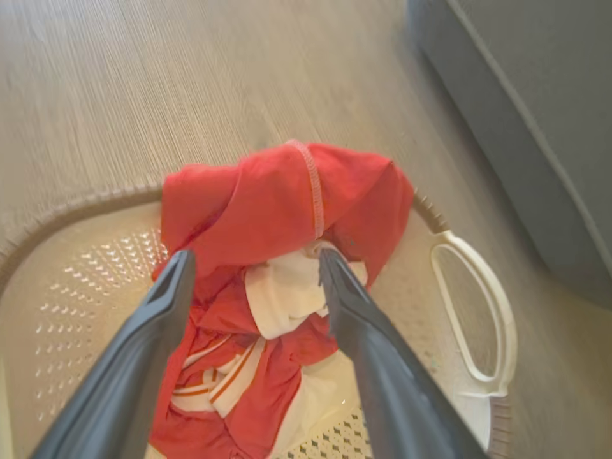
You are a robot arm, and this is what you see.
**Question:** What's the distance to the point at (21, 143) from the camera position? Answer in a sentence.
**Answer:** The point at (21, 143) has a depth from the camera of 294 mm.

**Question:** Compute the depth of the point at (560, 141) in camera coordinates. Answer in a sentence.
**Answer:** The z-distance from the camera to the point at (560, 141) is 364 mm.

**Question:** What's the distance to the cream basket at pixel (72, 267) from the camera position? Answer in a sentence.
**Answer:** The distance between the lens and the cream basket at pixel (72, 267) is 177 mm.

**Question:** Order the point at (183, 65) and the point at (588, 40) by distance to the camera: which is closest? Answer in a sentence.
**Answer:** In the comparison between the point at (183, 65) and the point at (588, 40), the closer to the camera is the point at (588, 40).

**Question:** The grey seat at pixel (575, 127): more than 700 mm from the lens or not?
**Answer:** No

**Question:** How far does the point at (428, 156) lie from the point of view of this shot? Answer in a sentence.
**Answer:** From the viewpoint of this photo, the point at (428, 156) is 516 mm away.

